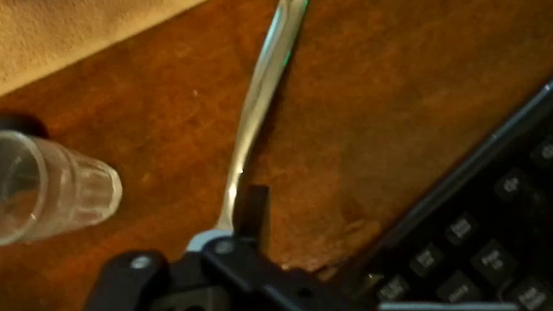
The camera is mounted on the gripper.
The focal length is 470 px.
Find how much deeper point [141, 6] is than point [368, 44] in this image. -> 4.1 centimeters
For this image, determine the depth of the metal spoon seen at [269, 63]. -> 23.9 centimeters
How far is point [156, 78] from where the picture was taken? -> 26.5 centimeters
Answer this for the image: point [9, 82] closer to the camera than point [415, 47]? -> No
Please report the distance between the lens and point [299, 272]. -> 9.9 centimeters
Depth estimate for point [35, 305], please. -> 27.5 centimeters
